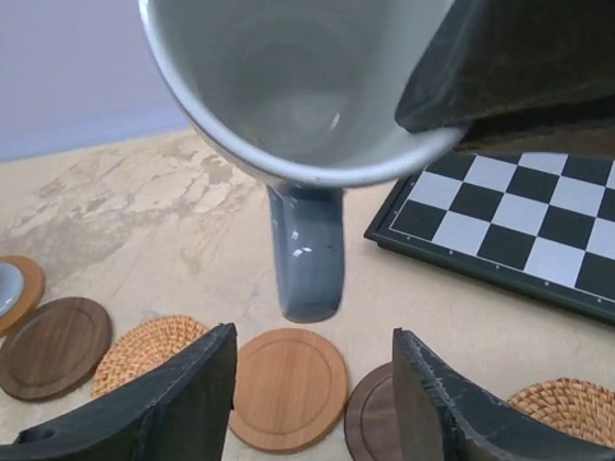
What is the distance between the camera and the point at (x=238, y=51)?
127 mm
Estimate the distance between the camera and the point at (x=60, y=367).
382 mm
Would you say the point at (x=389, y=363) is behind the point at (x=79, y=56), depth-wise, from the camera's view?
Nope
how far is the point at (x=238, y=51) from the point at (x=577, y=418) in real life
294 mm
